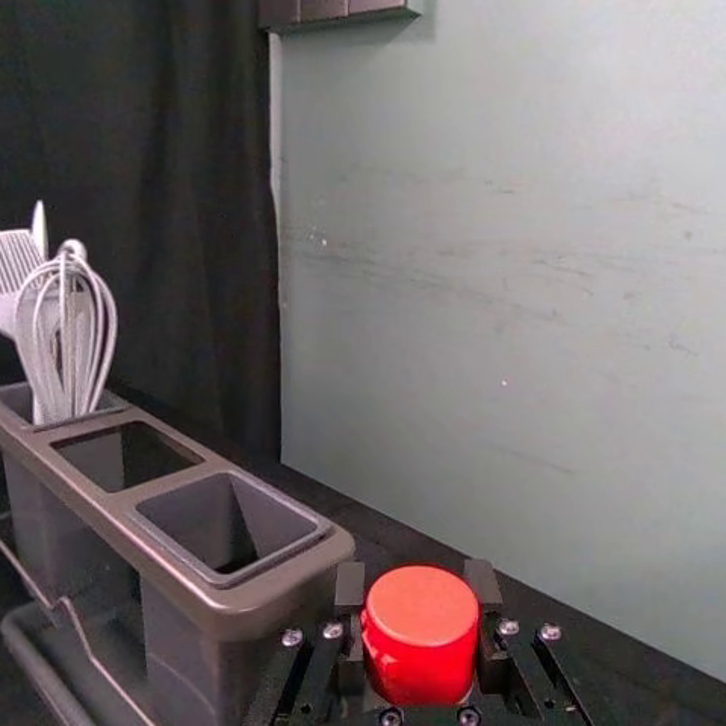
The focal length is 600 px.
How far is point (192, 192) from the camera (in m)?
0.894
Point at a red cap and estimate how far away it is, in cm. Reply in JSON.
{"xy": [422, 617], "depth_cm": 13.4}
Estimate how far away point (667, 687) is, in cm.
36.4
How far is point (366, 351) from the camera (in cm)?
90.4
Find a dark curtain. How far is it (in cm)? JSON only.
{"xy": [88, 136], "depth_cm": 80.3}
